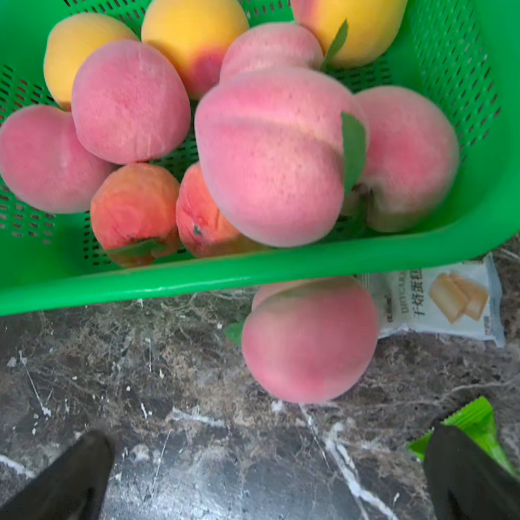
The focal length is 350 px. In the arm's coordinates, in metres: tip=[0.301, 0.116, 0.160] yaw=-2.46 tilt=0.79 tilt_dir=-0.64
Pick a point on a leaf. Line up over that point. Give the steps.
Leaf: at (354, 133)
Where the gripper would land: (316, 404)
Error right in the image: about 0.026 m
Error up in the image: about 0.101 m
Image right, in the arm's axes = (cos(yaw), sin(yaw)) = (cos(-2.46), sin(-2.46)) = (-0.777, -0.630)
Image up, in the arm's axes = (-sin(yaw), cos(yaw)) = (0.630, -0.777)
Move = error right * image right + error up * image up = 0.026 * (-0.777, -0.630) + 0.101 * (0.630, -0.777) = (0.043, -0.095) m
Goal = tip + move = (0.301, 0.116) + (0.043, -0.095) = (0.344, 0.021) m
Length of the move = sqrt(0.043^2 + (-0.095)^2) = 0.104 m
Lined up before the move (within 0.02 m)? 0.104 >= 0.02, so no
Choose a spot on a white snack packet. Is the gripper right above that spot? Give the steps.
White snack packet: at (444, 299)
Where the gripper would land: (316, 404)
Error right in the image: about 0.077 m
Error up in the image: about 0.055 m
Image right, in the arm's axes = (cos(yaw), sin(yaw)) = (cos(-2.46), sin(-2.46)) = (-0.777, -0.630)
Image up, in the arm's axes = (-sin(yaw), cos(yaw)) = (0.630, -0.777)
Move = error right * image right + error up * image up = 0.077 * (-0.777, -0.630) + 0.055 * (0.630, -0.777) = (-0.025, -0.091) m
Goal = tip + move = (0.301, 0.116) + (-0.025, -0.091) = (0.276, 0.025) m
Length of the move = sqrt((-0.025)^2 + (-0.091)^2) = 0.094 m
Lined up (within 0.02 m)? 0.094 >= 0.02, so no
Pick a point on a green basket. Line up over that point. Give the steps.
Green basket: at (4, 258)
Where the gripper would land: (316, 404)
Error right in the image: about -0.233 m
Error up in the image: about 0.087 m
Image right, in the arm's axes = (cos(yaw), sin(yaw)) = (cos(-2.46), sin(-2.46)) = (-0.777, -0.630)
Image up, in the arm's axes = (-sin(yaw), cos(yaw)) = (0.630, -0.777)
Move = error right * image right + error up * image up = -0.233 * (-0.777, -0.630) + 0.087 * (0.630, -0.777) = (0.236, 0.079) m
Goal = tip + move = (0.301, 0.116) + (0.236, 0.079) = (0.537, 0.195) m
Length of the move = sqrt(0.236^2 + 0.079^2) = 0.249 m
Lined up before the move (within 0.02 m)? 0.249 >= 0.02, so no
